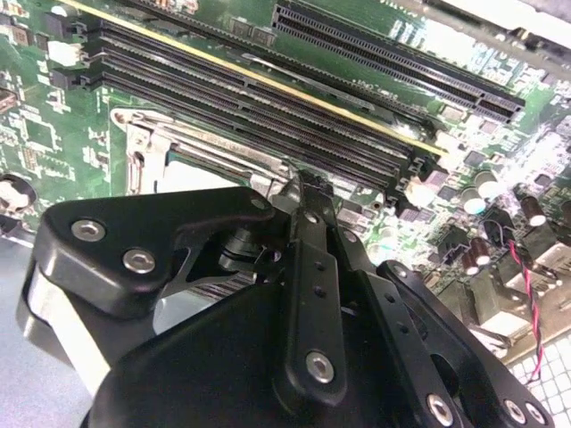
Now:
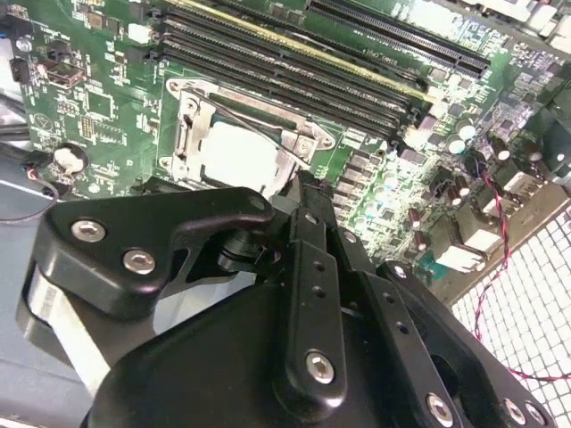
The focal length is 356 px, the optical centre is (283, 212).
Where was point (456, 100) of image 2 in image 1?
[475, 147]
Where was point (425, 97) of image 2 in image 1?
[431, 148]
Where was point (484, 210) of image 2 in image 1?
[508, 285]
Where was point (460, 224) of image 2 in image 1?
[476, 295]
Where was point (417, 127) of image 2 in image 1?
[422, 180]
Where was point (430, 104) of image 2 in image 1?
[438, 156]
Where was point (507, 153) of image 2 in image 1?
[541, 218]
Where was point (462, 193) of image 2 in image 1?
[480, 262]
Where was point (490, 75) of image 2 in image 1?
[523, 117]
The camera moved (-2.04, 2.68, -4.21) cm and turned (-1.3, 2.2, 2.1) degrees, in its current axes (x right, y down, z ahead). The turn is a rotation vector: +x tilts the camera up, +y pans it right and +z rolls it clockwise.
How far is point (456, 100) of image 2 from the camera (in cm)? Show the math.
Match in image 1: (475, 147)
Lens distortion: small
With the camera's turn undone = (475, 147) rotated by (1.3, -2.2, -2.1) degrees = (456, 133)
Parallax in y = 133 - 100 = 33 px
Pixels from centre = 133 - 212 = -79 px
Depth = (focal length * move down - pixels from centre * move ahead) / parallax = (356 * 2.68 - (-79) * (-4.21)) / 33 = (954.08 - 332.59) / 33 = 621.49 / 33 = 18.8 cm
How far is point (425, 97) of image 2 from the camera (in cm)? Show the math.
Match in image 1: (431, 148)
Lens distortion: small
With the camera's turn undone = (431, 148) rotated by (1.3, -2.2, -2.1) degrees = (413, 136)
Parallax in y = 136 - 97 = 39 px
Pixels from centre = 136 - 212 = -76 px
Depth = (focal length * move down - pixels from centre * move ahead) / parallax = (356 * 2.68 - (-76) * (-4.21)) / 39 = (954.08 - 319.96) / 39 = 634.12 / 39 = 16.3 cm
